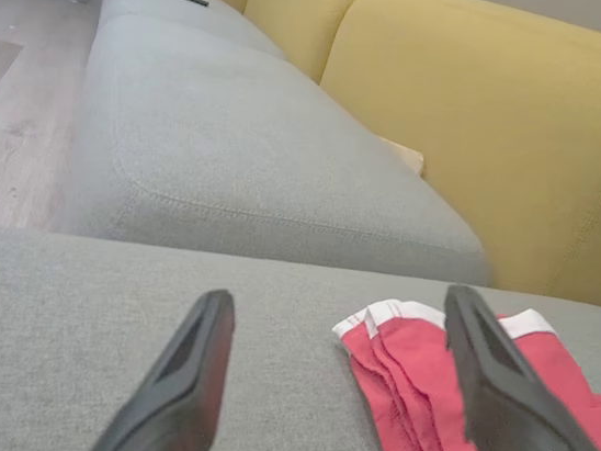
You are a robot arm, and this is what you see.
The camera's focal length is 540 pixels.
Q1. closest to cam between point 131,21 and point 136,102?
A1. Pretty sure it's point 136,102.

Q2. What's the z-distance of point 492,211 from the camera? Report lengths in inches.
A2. Estimated at 34.1 in.

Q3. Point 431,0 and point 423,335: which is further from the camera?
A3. Point 431,0 is deeper.

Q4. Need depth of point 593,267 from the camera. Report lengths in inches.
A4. About 29.2 in.

